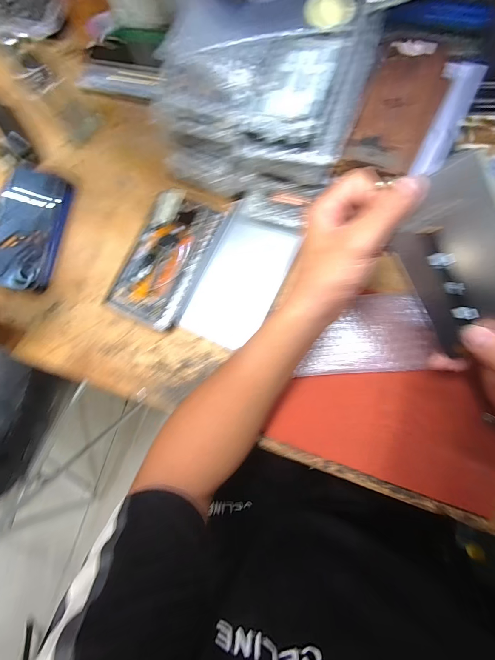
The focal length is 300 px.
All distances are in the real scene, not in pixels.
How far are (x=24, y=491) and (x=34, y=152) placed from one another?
68.2 cm

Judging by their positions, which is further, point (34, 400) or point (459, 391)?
point (34, 400)

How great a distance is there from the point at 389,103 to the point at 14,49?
0.419 meters

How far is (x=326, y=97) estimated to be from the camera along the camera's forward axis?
263 millimetres

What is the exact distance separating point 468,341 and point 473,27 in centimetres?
30.0

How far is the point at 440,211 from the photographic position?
0.217 m

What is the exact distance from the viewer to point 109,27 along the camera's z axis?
16.32 inches

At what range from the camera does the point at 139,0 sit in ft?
1.296

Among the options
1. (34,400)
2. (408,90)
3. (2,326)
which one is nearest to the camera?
(408,90)

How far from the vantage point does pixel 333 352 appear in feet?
1.119

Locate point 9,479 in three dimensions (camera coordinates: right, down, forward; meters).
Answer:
(-0.459, 0.288, 0.573)

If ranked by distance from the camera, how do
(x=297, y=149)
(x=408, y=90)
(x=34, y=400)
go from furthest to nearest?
(x=34, y=400) > (x=408, y=90) > (x=297, y=149)

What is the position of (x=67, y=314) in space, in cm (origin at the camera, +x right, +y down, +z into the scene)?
(-24.3, -2.0, 40.2)

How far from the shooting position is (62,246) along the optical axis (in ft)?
1.365

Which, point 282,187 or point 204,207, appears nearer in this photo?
point 282,187

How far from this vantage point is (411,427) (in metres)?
0.331

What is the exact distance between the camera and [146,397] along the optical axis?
37.1 centimetres

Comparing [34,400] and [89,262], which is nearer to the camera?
[89,262]

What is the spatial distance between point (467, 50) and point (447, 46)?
0.019m

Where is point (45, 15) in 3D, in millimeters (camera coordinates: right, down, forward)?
(-303, -473, 445)

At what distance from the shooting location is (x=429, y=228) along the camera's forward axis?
226 millimetres

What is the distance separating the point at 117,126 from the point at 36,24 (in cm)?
19.8

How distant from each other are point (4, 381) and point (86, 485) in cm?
67.9
